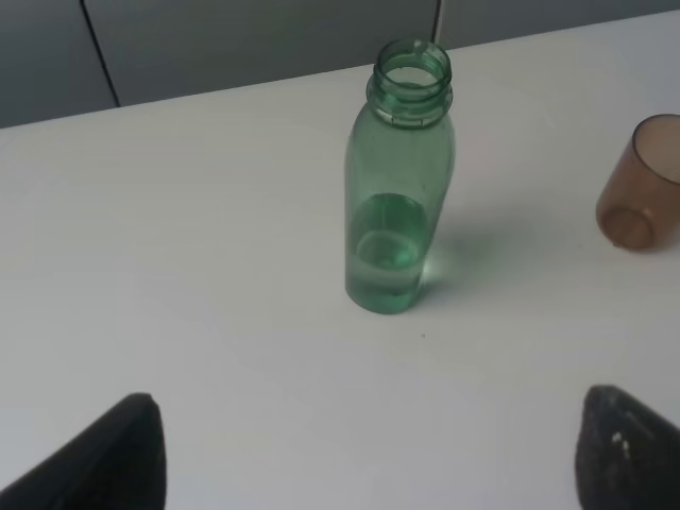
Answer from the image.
Q: Which of these two is further from the camera: the spot at column 398, row 367, the spot at column 57, row 141?
A. the spot at column 398, row 367
B. the spot at column 57, row 141
A: B. the spot at column 57, row 141
Q: What's farther from the viewpoint: the spot at column 439, row 426 or the spot at column 244, row 190?
A. the spot at column 439, row 426
B. the spot at column 244, row 190
A: B. the spot at column 244, row 190
Q: depth from camera for the spot at column 556, row 262
A. 0.277 metres
B. 0.968 metres
C. 0.518 metres
A: C. 0.518 metres
Q: Find the depth of the spot at column 498, row 395.
A. 1.703 metres
B. 0.878 metres
C. 0.453 metres
D. 0.233 metres
A: C. 0.453 metres
